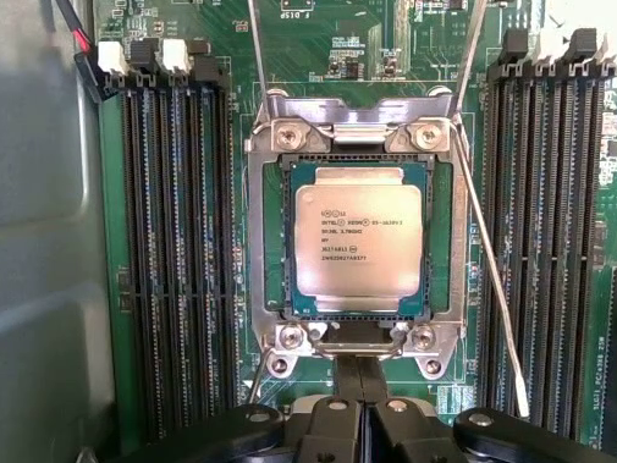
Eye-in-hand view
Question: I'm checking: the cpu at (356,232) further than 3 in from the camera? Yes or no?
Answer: Yes

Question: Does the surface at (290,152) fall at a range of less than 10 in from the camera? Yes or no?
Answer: Yes

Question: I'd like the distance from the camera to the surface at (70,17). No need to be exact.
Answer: 6 in

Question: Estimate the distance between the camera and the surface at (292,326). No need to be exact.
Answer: 7 in

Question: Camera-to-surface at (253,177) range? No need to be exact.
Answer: 7 in

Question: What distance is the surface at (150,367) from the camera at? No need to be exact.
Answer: 7 in

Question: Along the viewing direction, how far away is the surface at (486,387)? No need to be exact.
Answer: 7 in

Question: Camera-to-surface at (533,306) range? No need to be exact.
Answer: 7 in

